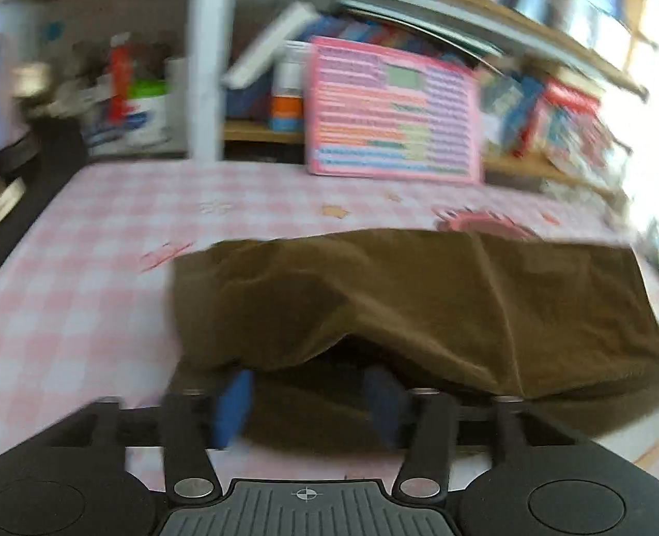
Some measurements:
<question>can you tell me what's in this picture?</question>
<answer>a gripper is reaching toward a folded brown cloth on a covered table, with a pink board and cluttered shelves behind it.</answer>
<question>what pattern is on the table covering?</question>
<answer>checked</answer>
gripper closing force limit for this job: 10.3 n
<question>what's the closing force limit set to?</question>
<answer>the closing force limit is 10.3 n.</answer>
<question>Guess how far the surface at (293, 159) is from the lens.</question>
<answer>60.8 cm</answer>
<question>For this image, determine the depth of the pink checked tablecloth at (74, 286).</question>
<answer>28.6 cm</answer>
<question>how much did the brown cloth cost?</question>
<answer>can't tell from the photo</answer>
